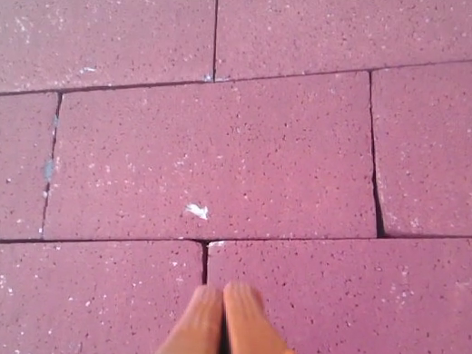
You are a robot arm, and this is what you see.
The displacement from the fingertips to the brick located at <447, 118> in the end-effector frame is 0.146 m to the right, 0.019 m up and 0.191 m forward.
